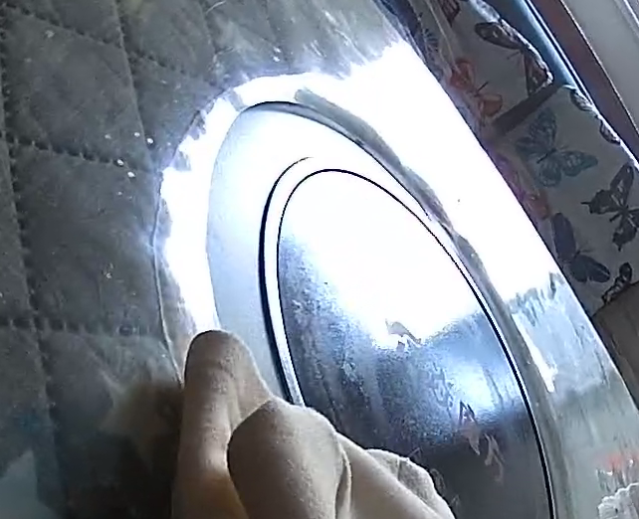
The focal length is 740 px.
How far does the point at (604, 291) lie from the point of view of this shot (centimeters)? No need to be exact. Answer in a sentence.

The point at (604, 291) sits 205cm from the camera.

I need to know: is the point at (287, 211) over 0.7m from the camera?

No.

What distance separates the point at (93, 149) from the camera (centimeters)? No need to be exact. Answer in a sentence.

The range from the camera to the point at (93, 149) is 20cm.

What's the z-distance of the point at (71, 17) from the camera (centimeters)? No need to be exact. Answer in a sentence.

The distance from the camera to the point at (71, 17) is 23cm.

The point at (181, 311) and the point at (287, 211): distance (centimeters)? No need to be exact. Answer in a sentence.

As the crow flies, the point at (181, 311) to the point at (287, 211) is 9cm.

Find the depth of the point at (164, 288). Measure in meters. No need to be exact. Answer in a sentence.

In camera coordinates, the point at (164, 288) has a depth of 0.20m.

